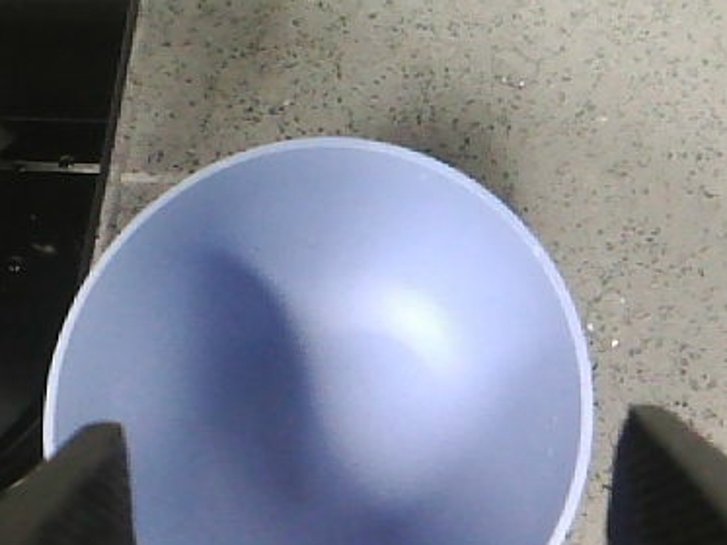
> Which is further into the scene, the spot at (x=0, y=294) or the spot at (x=273, y=203)?
In terms of distance to the camera, between the spot at (x=0, y=294) and the spot at (x=273, y=203) the larger belongs to the spot at (x=0, y=294).
> Which is closest to the camera between the spot at (x=57, y=139) and the spot at (x=182, y=250)?
Comparing the spot at (x=57, y=139) with the spot at (x=182, y=250), the nearer to the camera is the spot at (x=182, y=250).
> Distance of the spot at (x=8, y=450) from camera < 0.23 m? Reply YES or NO.
NO
> is the spot at (x=108, y=240) closer than 0.78 m to the camera
Reply YES or NO.
YES
> From the spot at (x=523, y=181), how far is the spot at (x=182, y=250)?
In the real scene, the spot at (x=523, y=181) and the spot at (x=182, y=250) are separated by 0.13 m, point to point.
> Are the camera and the spot at (x=523, y=181) separated by more than 0.2 m? Reply YES or NO.
YES
